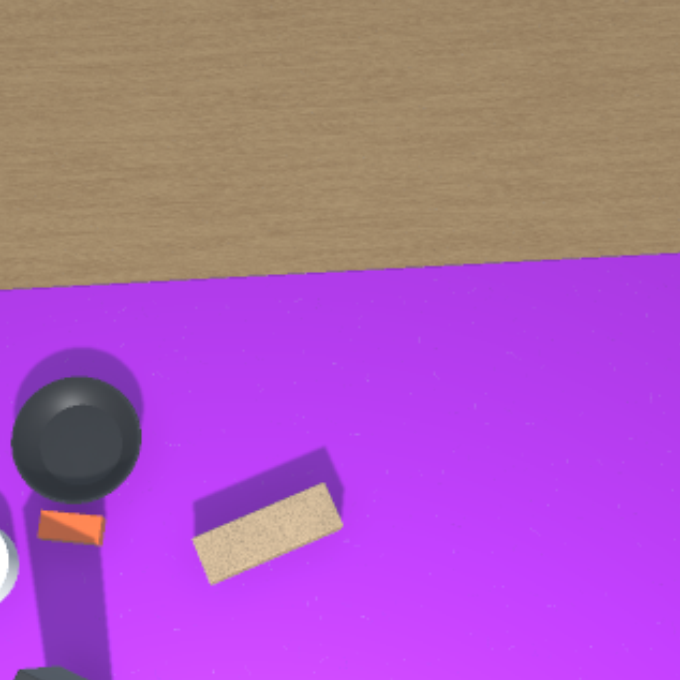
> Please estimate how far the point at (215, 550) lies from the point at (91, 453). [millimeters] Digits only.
188
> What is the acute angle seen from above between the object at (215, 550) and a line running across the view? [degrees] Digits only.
24
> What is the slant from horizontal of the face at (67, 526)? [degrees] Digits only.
1
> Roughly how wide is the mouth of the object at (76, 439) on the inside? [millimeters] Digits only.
141
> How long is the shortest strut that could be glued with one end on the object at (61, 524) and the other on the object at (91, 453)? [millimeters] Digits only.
10
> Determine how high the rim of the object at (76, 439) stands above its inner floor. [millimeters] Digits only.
31
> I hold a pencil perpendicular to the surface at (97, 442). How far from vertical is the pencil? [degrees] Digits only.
0
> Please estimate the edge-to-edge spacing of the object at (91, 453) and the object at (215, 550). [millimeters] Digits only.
99
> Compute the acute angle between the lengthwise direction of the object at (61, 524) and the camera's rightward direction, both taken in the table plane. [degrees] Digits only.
5
